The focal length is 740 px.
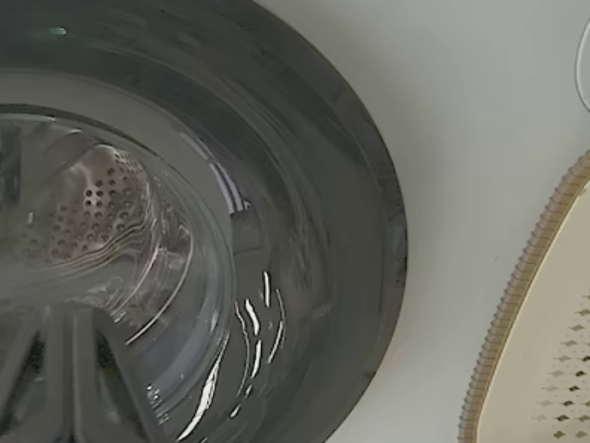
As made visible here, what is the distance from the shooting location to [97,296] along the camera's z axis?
1.683 feet

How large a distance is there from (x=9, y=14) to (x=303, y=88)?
0.487ft

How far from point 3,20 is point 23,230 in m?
0.194

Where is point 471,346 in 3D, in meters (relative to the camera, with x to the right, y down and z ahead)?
(0.118, 0.088, 0.586)

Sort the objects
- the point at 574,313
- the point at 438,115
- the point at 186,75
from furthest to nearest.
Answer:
1. the point at 574,313
2. the point at 438,115
3. the point at 186,75

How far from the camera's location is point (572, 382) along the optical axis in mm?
565

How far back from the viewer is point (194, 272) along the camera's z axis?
501mm

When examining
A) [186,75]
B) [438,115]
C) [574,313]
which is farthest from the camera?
[574,313]

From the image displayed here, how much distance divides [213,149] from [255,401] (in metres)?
0.191

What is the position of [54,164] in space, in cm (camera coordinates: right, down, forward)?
(-14.9, -3.6, 45.7)

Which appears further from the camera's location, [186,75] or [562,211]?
[562,211]

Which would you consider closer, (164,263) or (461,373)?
(164,263)

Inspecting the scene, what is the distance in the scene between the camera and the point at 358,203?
17.27 inches

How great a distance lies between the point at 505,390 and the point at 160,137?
0.304m

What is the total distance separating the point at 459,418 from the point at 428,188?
0.212 metres

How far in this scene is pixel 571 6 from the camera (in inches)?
18.34

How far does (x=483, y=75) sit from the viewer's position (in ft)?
1.543

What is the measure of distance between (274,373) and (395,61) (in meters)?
0.206

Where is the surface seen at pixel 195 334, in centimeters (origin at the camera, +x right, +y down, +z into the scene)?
(-6.6, 7.9, 51.6)

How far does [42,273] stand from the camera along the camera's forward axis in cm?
50.0

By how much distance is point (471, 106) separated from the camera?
479 mm

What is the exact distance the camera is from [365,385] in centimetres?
53.1
